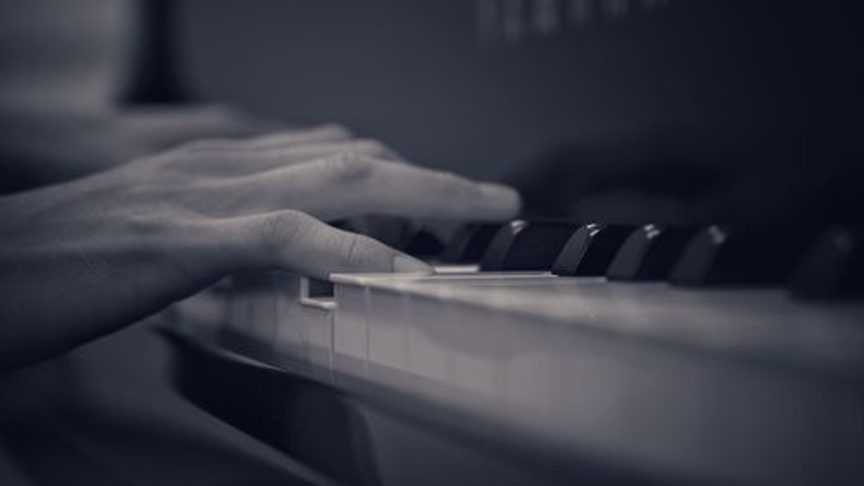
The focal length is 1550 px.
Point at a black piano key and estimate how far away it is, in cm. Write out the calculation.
Pixel: (740, 256)
Opposite edges: (676, 265), (802, 248)
Span in pixels = sqrt((802 - 676)^2 + (265 - 248)^2) = 127 px
Physical span ≈ 3.1 cm
Distance from the camera = focal length * physical span / span in pixels = 1550 * 3.1 / 127 = 37.8 cm
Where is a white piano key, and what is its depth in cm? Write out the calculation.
Pixel: (349, 331)
Opposite edges: (349, 376), (351, 284)
Span in pixels = sqrt((351 - 349)^2 + (376 - 284)^2) = 92 px
Physical span ≈ 2.5 cm
Distance from the camera = focal length * physical span / span in pixels = 1550 * 2.5 / 92 = 42.1 cm
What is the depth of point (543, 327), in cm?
34.3
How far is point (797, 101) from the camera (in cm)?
41.0
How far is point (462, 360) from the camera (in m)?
0.367
